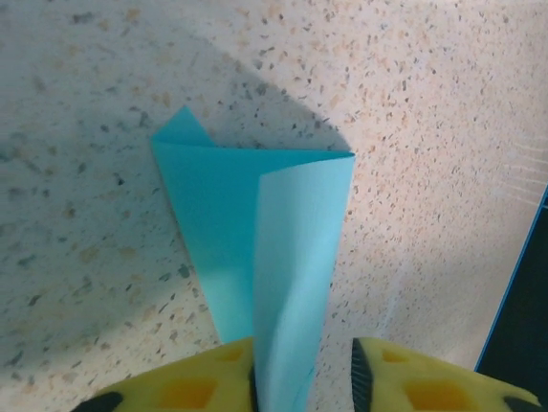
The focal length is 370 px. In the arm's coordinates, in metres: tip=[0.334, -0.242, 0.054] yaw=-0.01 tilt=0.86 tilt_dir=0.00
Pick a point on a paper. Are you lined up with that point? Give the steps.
Paper: at (241, 227)
Spot straight below the gripper: (211, 287)
Gap right in the image ≈ 0.012 m
Gap up in the image ≈ 0.017 m
Image right, in the arm's axes = (cos(yaw), sin(yaw)) = (cos(-0.01), sin(-0.01)) = (1.000, -0.010)
Image up, in the arm's axes = (-sin(yaw), cos(yaw)) = (0.010, 1.000)
Move = gap right × image right + gap up × image up = 0.012 × (1.000, -0.010) + 0.017 × (0.010, 1.000) = (0.012, 0.017) m
Target = tip + move = (0.334, -0.242) + (0.012, 0.017) = (0.346, -0.225) m
Length of the move = √(0.012² + 0.017²) = 0.021 m
Lined up (within 0.02 m)? 0.021 ≥ 0.02, so no
